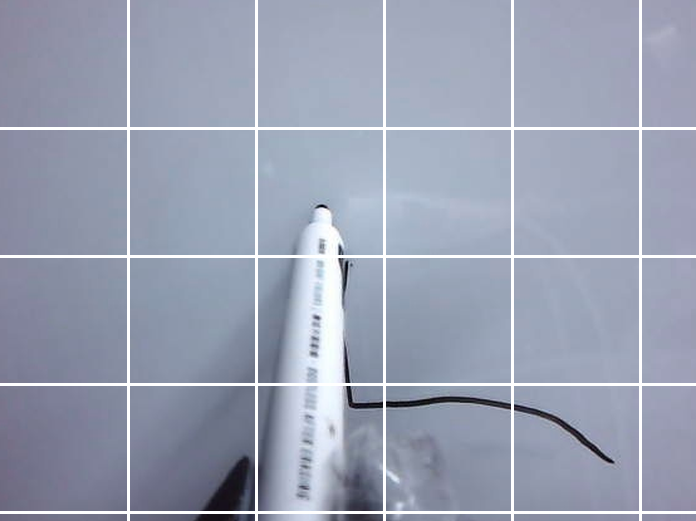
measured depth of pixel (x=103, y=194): 0.214 m.
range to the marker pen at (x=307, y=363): 0.112 m.
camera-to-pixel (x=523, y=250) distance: 0.176 m.
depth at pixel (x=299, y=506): 0.084 m.
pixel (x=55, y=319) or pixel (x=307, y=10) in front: Pixel (x=307, y=10).
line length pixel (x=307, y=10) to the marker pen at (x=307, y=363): 0.124 m.
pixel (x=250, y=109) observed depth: 0.193 m.
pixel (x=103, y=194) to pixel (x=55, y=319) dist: 0.055 m.
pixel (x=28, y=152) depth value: 0.220 m.
